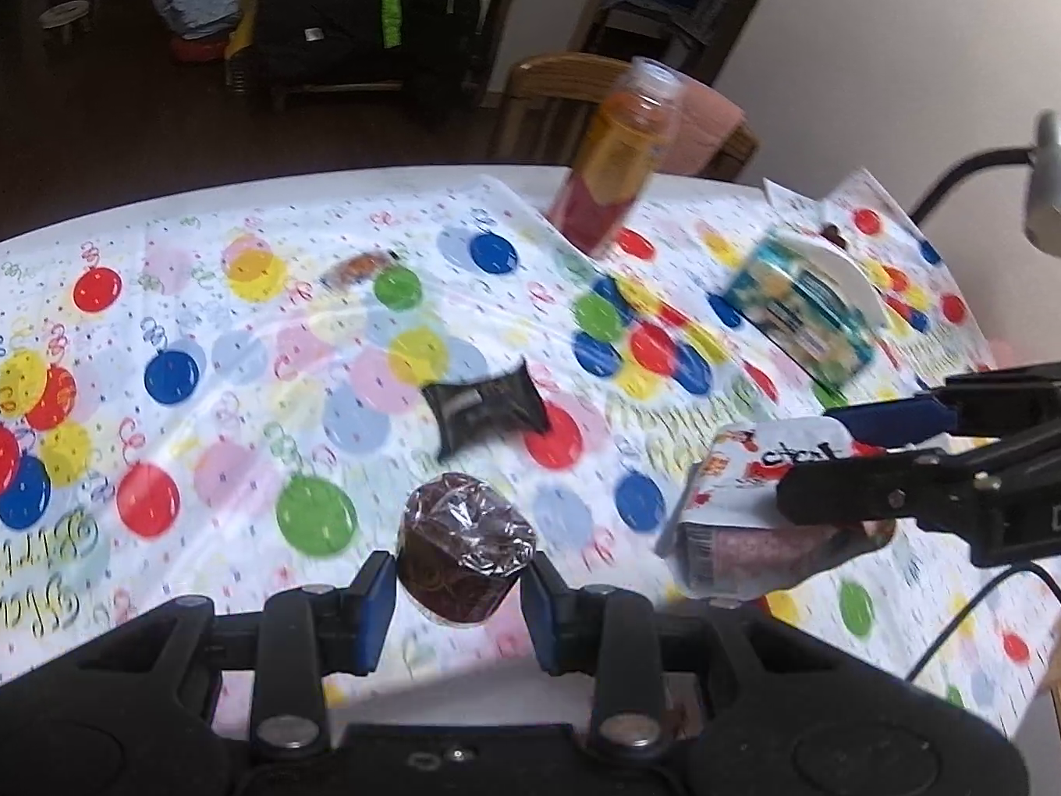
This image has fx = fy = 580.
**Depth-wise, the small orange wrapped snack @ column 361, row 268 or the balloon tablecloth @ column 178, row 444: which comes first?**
In the depth comparison of the small orange wrapped snack @ column 361, row 268 and the balloon tablecloth @ column 178, row 444, the closer one is the balloon tablecloth.

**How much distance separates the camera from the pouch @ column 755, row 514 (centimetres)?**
From where the picture was taken, the pouch @ column 755, row 514 is about 16.5 centimetres away.

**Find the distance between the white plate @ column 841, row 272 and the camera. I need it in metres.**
Relative to the camera, the white plate @ column 841, row 272 sits at a depth of 0.443 metres.

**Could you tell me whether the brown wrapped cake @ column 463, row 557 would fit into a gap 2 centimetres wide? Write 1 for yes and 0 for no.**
0

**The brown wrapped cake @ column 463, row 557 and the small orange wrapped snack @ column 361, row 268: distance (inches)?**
As the crow flies, the brown wrapped cake @ column 463, row 557 to the small orange wrapped snack @ column 361, row 268 is 12.8 inches.

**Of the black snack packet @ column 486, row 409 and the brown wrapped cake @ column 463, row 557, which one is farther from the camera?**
Between the brown wrapped cake @ column 463, row 557 and the black snack packet @ column 486, row 409, the one lying at greater depth is the black snack packet.

